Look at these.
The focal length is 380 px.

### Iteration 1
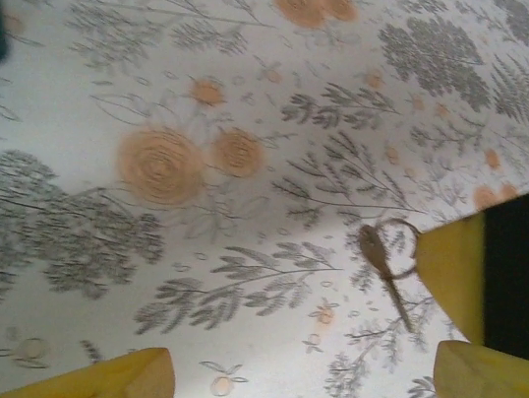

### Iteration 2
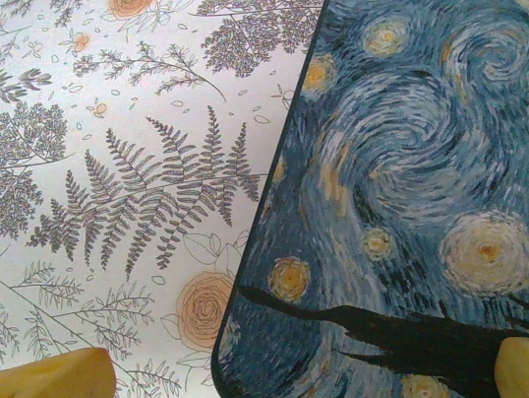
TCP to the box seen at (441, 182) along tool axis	4 cm
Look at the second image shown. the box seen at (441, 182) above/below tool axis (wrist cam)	up 3 cm
